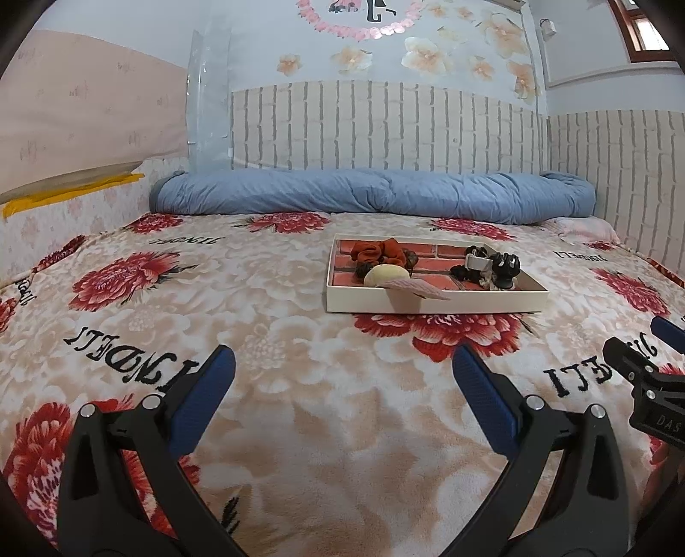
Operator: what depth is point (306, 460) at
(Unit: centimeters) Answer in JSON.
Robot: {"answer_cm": 14.3}
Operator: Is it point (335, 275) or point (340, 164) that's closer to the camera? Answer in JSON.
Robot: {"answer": "point (335, 275)"}
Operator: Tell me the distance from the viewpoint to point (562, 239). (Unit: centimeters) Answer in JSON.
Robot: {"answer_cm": 71.5}
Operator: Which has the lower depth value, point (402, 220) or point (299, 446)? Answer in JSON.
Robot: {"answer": "point (299, 446)"}
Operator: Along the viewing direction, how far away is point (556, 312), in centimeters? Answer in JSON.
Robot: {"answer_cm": 31.1}
